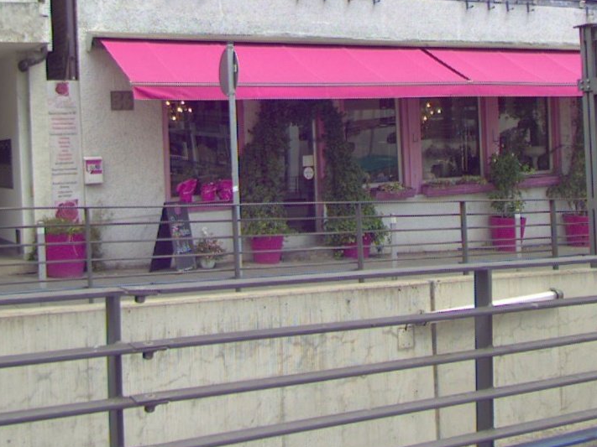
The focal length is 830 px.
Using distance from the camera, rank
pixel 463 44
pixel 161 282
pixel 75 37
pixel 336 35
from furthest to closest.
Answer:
pixel 463 44, pixel 336 35, pixel 75 37, pixel 161 282

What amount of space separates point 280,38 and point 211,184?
257 centimetres

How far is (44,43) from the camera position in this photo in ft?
37.1

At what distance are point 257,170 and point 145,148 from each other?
1.84 m

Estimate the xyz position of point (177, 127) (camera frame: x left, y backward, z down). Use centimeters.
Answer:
(248, -1664, -189)

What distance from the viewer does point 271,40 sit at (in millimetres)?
13021

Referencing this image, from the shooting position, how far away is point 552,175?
660 inches

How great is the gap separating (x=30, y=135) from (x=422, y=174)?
7.20 meters

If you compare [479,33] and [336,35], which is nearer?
[336,35]

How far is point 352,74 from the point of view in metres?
12.7

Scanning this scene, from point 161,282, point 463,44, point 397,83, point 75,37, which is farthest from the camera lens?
point 463,44

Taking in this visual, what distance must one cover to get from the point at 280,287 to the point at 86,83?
417 cm

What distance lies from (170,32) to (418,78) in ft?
13.2

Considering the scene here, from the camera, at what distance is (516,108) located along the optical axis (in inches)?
838

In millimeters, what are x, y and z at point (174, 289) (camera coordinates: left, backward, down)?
(1529, -10145, 767)

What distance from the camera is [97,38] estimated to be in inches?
461

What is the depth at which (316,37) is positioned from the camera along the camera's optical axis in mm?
13530

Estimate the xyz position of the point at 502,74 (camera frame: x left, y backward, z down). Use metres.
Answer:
(-3.52, -14.34, -2.50)

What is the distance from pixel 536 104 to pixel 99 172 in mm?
9776

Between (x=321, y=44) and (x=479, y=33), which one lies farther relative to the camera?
(x=479, y=33)

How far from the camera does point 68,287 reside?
10133 mm

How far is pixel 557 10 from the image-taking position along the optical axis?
16.8m

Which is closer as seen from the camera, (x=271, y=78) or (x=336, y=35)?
(x=271, y=78)
